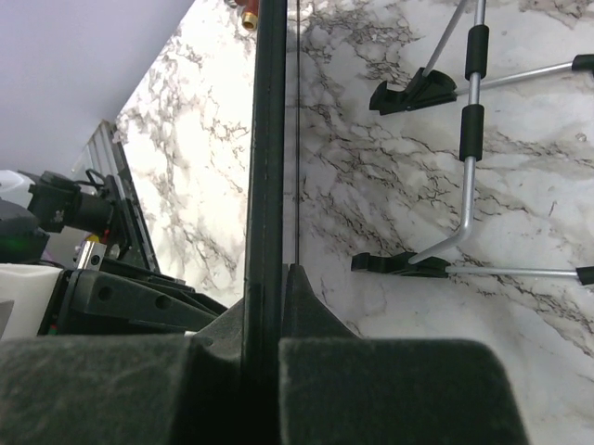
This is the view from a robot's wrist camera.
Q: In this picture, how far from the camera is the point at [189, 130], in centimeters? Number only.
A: 56.3
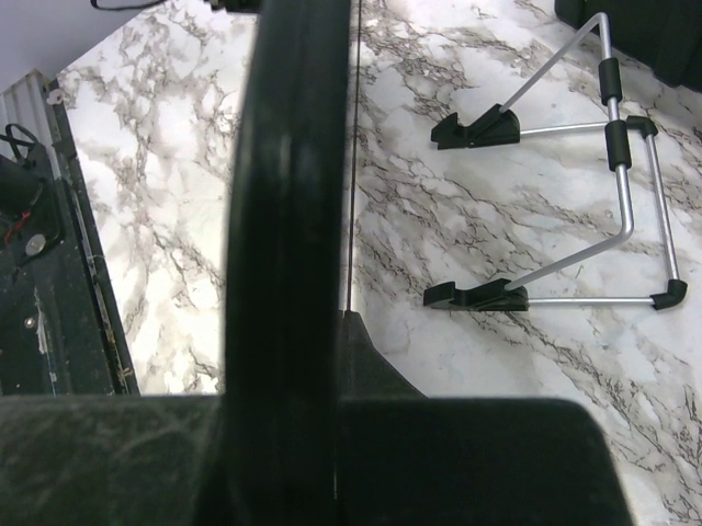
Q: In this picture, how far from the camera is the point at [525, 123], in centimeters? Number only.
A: 37.5
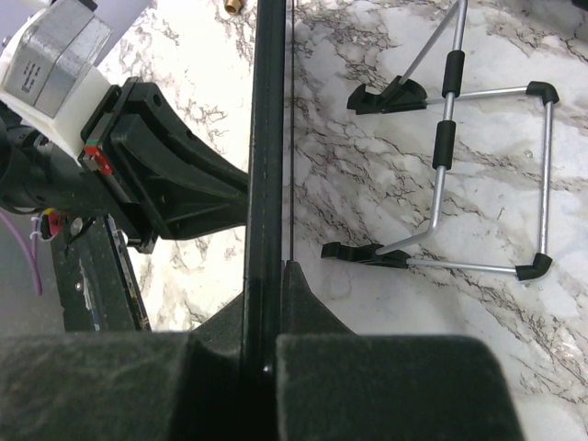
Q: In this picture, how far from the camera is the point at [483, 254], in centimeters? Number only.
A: 27.6
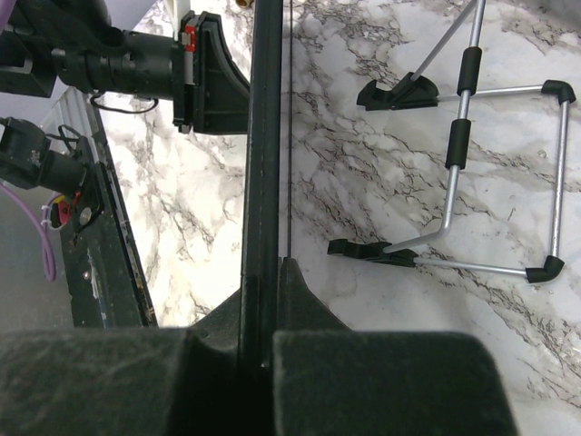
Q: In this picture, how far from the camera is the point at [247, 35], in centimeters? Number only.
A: 50.1
